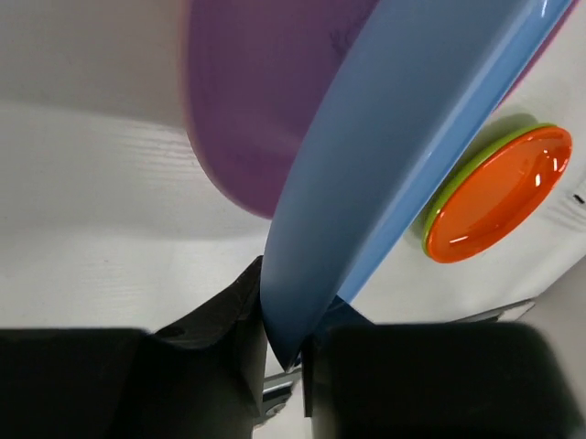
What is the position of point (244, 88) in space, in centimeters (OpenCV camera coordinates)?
(-2.1, -5.6, 14.7)

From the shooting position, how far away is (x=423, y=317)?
1.791ft

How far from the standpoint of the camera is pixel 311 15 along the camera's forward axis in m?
0.142

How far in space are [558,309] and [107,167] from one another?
1113 millimetres

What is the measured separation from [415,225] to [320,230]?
268 millimetres

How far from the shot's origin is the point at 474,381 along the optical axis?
0.100 ft

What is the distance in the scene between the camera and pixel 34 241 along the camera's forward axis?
0.523 feet

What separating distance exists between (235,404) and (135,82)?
0.121 meters

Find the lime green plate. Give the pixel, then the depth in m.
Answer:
(476, 157), 0.266 m

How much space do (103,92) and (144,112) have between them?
0.016 meters

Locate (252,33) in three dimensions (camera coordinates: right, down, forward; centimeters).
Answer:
(-1.7, -7.3, 13.6)

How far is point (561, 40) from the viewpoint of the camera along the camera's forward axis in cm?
23.7

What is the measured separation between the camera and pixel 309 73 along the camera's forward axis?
156mm

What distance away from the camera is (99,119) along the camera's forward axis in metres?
0.137

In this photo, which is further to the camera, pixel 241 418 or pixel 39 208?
pixel 39 208

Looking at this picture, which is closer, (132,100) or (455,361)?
(455,361)

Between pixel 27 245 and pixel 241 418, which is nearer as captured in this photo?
pixel 241 418

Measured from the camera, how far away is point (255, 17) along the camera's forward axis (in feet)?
0.438
